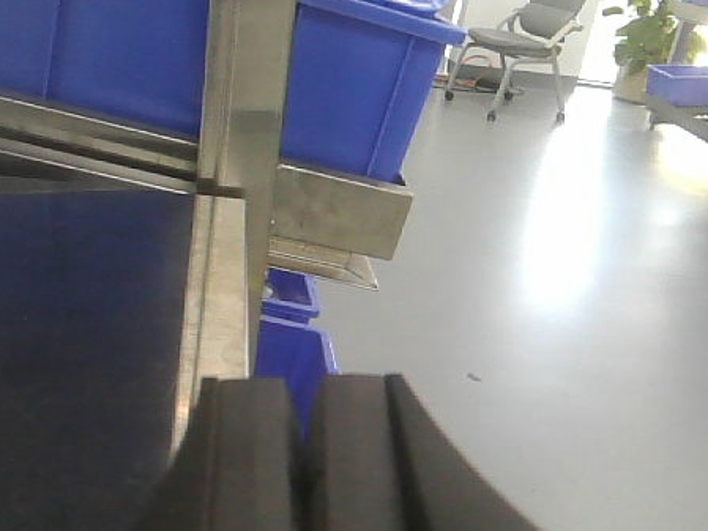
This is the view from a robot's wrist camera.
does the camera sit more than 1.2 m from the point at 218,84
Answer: No.
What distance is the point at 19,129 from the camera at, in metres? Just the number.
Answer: 0.602
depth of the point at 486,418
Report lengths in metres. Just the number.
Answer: 1.626
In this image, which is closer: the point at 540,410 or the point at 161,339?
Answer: point at 161,339
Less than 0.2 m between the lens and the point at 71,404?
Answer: No.
